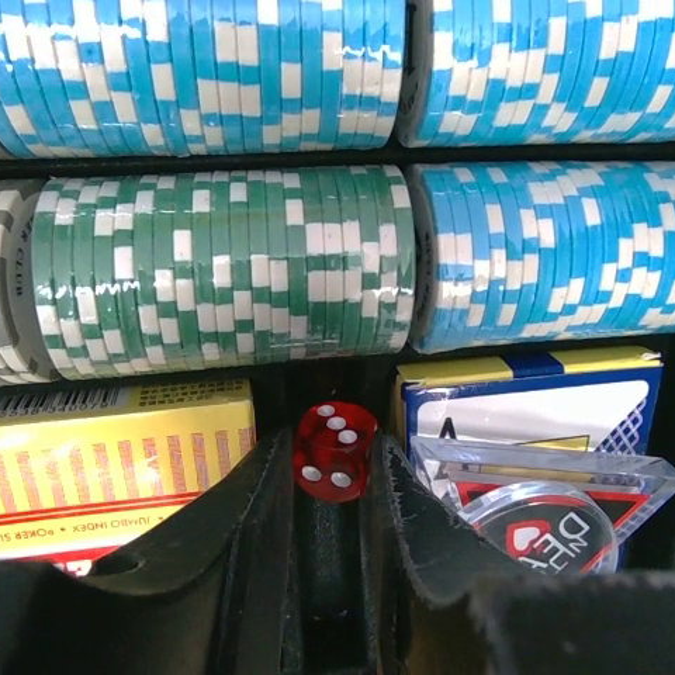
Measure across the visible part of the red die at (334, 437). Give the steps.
Physical size ≈ 2.4 cm
Opposite edges: (323, 500), (342, 400)
Size in pixels = sqrt((342 - 323)^2 + (500 - 400)^2) = 102 px
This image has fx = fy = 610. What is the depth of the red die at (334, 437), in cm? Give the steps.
Depth = focal length * physical size / size in pixels = 610 * 2.4 / 102 = 14.4 cm
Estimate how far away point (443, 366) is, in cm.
14.3
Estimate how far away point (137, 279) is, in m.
0.104
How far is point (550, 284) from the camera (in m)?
0.118
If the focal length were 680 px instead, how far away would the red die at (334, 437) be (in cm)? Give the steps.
Depth = focal length * physical size / size in pixels = 680 * 2.4 / 102 = 16.0 cm
